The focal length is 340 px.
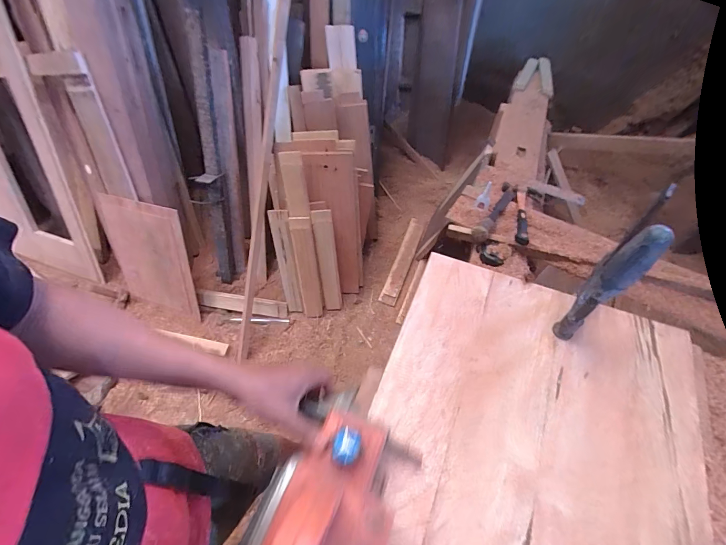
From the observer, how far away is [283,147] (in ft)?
4.492

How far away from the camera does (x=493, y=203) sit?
3.305 feet

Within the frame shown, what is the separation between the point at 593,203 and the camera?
176.5 cm

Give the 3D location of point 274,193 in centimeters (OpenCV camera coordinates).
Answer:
(-39.2, -35.1, 150.1)

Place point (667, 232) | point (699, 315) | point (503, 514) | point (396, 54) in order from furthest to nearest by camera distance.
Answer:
point (396, 54) → point (699, 315) → point (503, 514) → point (667, 232)

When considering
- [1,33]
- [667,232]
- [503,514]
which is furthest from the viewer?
[1,33]

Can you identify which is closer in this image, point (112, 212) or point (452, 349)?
point (452, 349)

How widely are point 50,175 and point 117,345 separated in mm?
1914

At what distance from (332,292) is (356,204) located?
1.345 ft

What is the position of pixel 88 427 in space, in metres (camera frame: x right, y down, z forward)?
(-0.214, 0.121, 0.264)

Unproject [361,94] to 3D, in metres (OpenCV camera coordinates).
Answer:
(-0.005, -0.746, 1.422)

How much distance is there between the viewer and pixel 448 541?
1.239ft

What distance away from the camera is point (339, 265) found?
61.51 inches

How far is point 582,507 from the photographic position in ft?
1.286

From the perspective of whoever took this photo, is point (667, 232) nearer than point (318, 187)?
Yes

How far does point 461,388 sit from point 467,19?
6.270 feet

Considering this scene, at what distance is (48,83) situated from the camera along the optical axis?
52.69 inches

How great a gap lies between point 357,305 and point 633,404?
1.202 m

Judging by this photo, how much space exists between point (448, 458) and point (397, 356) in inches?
5.68

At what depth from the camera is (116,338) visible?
0.366m

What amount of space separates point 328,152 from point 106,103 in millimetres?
854

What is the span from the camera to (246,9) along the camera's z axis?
150.2 centimetres

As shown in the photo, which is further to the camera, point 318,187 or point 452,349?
point 318,187
